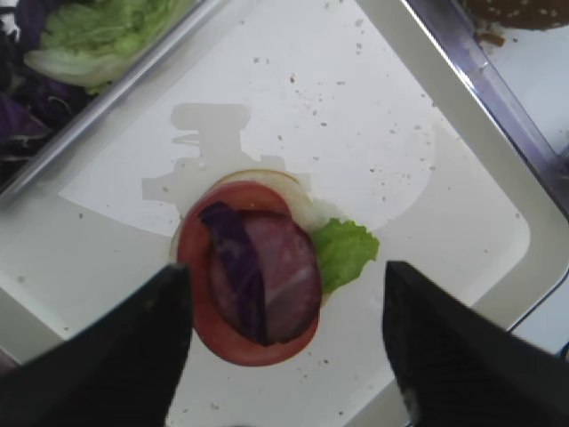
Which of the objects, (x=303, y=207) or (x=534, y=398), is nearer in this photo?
(x=534, y=398)

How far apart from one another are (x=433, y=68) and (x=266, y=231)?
12.2cm

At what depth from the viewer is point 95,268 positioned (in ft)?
0.748

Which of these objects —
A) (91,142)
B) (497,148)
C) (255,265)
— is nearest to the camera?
(255,265)

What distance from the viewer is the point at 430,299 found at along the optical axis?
0.094m

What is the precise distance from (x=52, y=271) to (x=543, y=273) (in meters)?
0.274

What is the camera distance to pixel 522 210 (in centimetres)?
25.7

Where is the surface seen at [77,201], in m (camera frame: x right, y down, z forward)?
(-0.105, 0.004, 0.221)

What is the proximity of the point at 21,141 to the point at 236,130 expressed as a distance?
0.314 feet

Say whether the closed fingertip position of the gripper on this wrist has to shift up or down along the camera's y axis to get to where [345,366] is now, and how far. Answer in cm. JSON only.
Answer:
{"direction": "down", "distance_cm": 7.5}

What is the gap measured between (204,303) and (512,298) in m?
0.180

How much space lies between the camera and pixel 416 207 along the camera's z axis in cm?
24.8

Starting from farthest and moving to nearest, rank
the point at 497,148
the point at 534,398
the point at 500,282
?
the point at 500,282
the point at 497,148
the point at 534,398

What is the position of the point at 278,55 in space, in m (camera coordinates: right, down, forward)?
(-0.004, -0.070, 0.223)

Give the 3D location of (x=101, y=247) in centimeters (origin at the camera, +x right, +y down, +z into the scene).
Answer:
(-9.5, 2.8, 22.7)

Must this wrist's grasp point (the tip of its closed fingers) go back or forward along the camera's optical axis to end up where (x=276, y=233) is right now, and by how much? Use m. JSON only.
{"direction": "forward", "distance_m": 0.083}

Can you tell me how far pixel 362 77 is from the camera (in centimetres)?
23.1

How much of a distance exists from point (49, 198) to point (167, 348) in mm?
153

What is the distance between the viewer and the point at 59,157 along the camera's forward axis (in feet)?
0.706

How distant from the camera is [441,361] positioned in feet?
0.272

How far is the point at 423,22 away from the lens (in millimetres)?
217

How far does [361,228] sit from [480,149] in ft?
0.290

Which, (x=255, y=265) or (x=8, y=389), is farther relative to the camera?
(x=255, y=265)

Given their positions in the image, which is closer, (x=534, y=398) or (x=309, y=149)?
(x=534, y=398)

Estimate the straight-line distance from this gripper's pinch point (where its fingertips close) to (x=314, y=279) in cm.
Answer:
8.6

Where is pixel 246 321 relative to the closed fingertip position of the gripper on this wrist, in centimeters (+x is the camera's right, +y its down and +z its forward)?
(-1.8, 2.9, 7.1)

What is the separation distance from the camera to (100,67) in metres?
0.191
